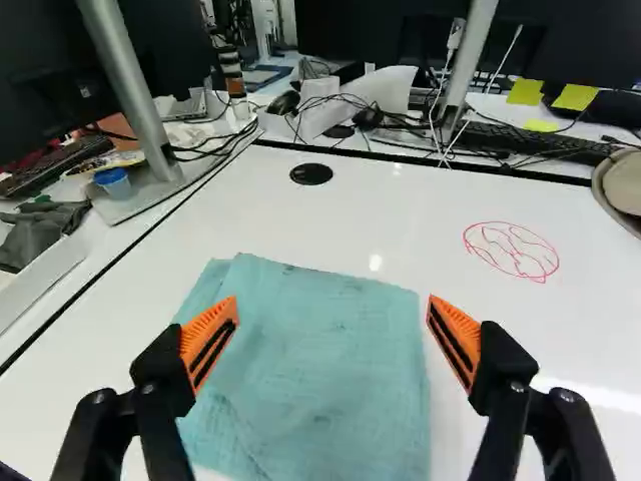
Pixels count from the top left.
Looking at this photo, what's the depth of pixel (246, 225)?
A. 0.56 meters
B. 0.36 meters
B.
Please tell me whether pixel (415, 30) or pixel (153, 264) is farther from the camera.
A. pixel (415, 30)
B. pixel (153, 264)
A.
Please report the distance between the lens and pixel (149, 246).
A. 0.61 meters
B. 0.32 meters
B.
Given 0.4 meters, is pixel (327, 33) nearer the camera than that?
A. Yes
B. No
B.
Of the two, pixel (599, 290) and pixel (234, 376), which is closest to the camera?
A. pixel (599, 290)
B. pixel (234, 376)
B.
